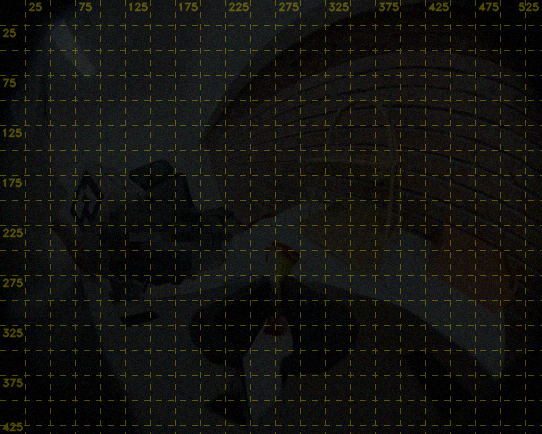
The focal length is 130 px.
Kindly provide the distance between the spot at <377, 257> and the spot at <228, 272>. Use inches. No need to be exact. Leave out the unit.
13
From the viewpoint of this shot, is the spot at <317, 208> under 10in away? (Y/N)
N
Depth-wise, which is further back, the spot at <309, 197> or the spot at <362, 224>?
spot at <309, 197>
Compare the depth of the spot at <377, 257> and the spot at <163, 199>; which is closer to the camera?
spot at <377, 257>
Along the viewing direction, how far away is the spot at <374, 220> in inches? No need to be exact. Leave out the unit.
14
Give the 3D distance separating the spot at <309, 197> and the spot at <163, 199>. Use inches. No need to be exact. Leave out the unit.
42
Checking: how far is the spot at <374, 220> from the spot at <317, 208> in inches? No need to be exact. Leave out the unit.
9
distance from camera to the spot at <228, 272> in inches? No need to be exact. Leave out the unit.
12
